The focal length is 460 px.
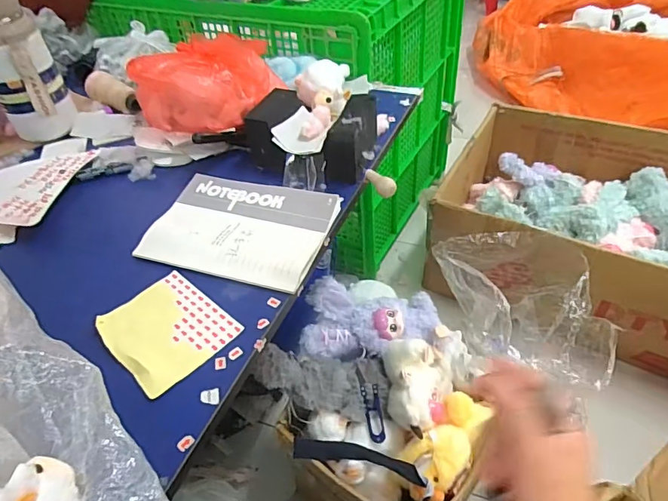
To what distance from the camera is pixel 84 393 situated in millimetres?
349

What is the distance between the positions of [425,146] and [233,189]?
2.618 feet

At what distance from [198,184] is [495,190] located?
79.2 centimetres

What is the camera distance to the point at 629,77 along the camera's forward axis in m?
1.532

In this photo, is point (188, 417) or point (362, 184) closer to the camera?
point (188, 417)

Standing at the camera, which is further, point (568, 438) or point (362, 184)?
point (362, 184)

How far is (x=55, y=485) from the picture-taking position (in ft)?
0.936

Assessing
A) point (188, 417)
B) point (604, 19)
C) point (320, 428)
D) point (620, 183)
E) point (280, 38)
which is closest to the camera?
point (188, 417)

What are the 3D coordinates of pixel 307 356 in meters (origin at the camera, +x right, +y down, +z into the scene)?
(-0.040, 0.163, 0.714)

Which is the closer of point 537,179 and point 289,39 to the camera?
point 289,39

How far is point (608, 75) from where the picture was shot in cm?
159.9

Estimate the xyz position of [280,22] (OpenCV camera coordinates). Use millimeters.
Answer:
(-95, -406, 826)

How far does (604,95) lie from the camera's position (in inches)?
62.85

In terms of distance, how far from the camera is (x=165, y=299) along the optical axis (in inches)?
18.78

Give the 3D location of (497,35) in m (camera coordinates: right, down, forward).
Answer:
(0.681, -0.891, 1.927)

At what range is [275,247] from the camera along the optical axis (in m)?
0.505

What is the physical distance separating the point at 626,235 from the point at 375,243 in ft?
1.875

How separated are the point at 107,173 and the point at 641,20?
201.8 cm

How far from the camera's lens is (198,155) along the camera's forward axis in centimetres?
64.5

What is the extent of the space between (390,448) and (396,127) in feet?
1.522

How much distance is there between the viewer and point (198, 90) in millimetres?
641

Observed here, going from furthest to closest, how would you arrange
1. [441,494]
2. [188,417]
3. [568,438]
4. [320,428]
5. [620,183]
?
[620,183]
[320,428]
[441,494]
[188,417]
[568,438]

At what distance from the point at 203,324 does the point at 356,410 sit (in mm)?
306
